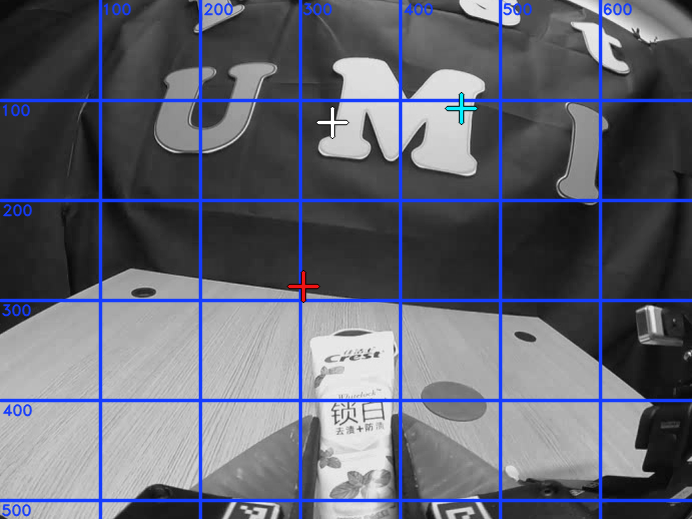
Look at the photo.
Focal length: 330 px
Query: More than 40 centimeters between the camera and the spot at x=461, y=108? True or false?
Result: True
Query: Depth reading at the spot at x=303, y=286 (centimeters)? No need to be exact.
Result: Approximately 71 centimeters
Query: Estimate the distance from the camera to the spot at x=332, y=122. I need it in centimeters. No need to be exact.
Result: Approximately 63 centimeters
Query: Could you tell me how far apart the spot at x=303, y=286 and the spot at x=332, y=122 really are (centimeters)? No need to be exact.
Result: Approximately 41 centimeters
